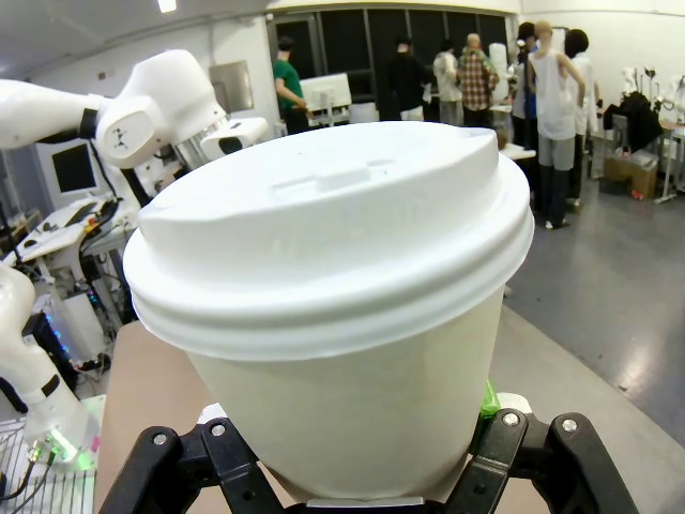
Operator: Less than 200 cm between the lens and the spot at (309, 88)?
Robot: No.
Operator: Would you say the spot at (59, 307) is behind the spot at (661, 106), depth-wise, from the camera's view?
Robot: No.
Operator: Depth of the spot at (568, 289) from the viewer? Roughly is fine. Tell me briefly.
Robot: I'd estimate 215 cm.
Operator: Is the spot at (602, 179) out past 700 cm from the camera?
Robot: No.
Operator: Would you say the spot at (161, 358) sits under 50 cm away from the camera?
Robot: No.
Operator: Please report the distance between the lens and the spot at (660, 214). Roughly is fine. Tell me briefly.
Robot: About 288 cm.
